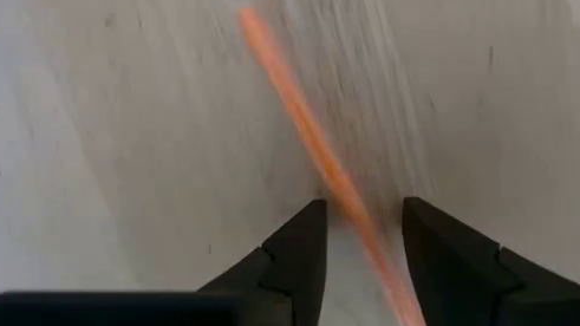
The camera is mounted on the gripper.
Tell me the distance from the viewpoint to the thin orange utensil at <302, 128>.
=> 4.0 inches or so.
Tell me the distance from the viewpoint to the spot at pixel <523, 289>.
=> 2.2 inches or so.
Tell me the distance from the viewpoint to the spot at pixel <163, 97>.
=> 4.1 inches or so.
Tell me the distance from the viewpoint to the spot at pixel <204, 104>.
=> 4.1 inches or so.
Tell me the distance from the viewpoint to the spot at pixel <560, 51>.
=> 3.6 inches or so.
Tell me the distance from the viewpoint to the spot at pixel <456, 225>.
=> 3.2 inches or so.
